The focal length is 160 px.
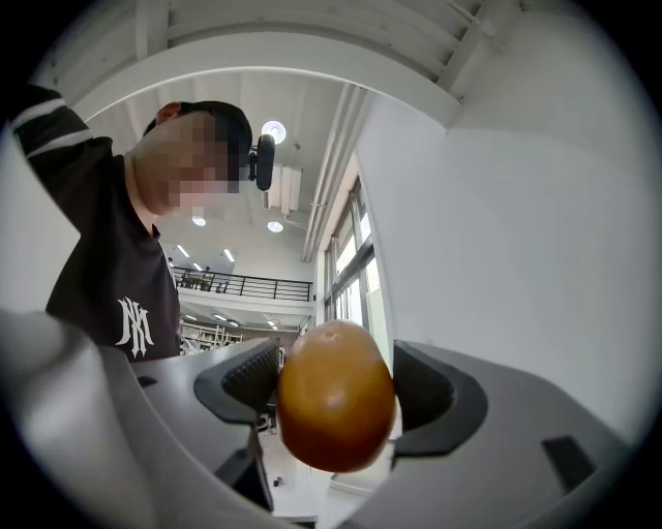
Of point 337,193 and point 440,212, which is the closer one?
point 440,212

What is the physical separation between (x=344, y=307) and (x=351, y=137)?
3.51 meters

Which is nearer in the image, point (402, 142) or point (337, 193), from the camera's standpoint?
point (402, 142)

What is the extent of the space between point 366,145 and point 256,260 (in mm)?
5916

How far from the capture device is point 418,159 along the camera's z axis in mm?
1026

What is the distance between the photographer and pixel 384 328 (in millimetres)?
2055

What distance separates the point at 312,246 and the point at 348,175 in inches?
134.24

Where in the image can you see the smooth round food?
(336, 403)

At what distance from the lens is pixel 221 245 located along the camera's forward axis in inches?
234.40

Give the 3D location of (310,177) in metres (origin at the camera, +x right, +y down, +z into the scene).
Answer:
(-0.680, -2.436, 4.026)

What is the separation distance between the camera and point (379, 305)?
2.25 m

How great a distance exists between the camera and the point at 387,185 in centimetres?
151.1

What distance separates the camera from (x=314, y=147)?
10.864 feet

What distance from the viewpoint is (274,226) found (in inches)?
208.58

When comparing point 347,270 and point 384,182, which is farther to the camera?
point 347,270

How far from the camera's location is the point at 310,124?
2.85 meters

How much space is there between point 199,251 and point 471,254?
29.017ft

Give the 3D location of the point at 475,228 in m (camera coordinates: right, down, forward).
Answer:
(0.719, -0.178, 0.628)
